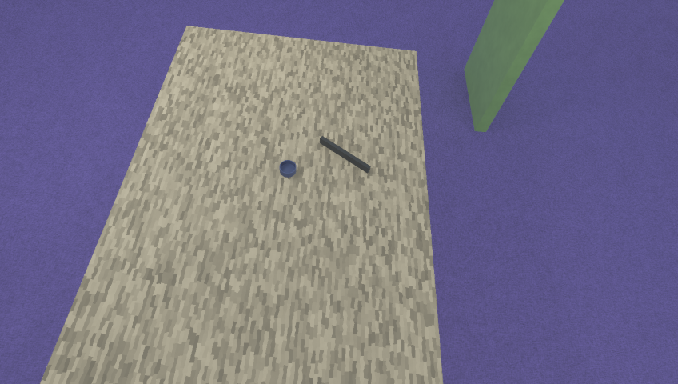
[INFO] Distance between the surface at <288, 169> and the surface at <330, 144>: 0.146 m
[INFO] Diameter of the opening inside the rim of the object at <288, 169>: 0.043 m
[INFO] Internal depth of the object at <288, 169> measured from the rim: 0.014 m
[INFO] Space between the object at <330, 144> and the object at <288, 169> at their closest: 0.115 m
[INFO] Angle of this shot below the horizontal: 57°
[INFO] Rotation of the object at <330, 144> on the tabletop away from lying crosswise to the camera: 36°
